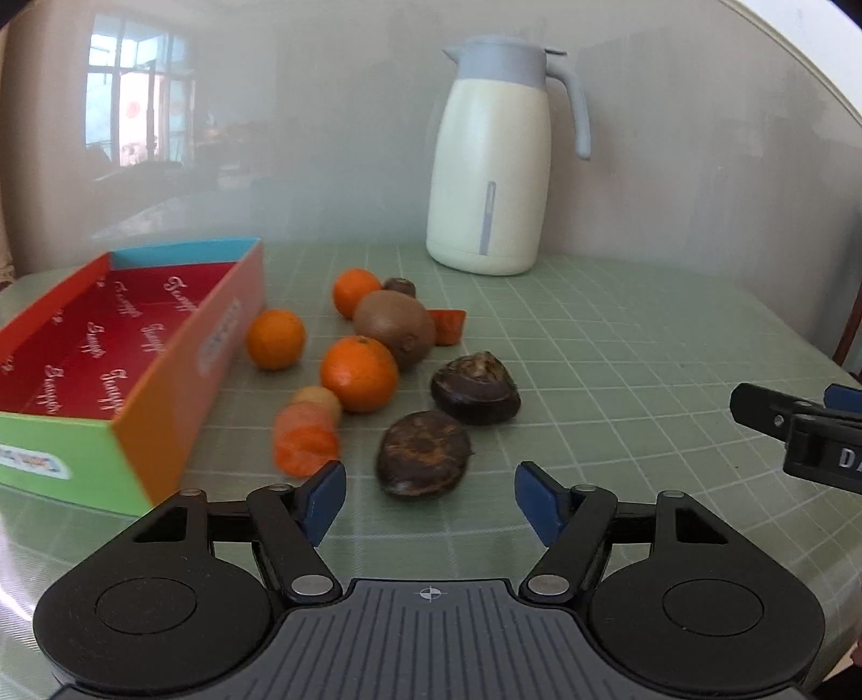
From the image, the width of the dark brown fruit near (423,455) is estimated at 39 millimeters.
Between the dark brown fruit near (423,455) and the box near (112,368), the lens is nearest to the dark brown fruit.
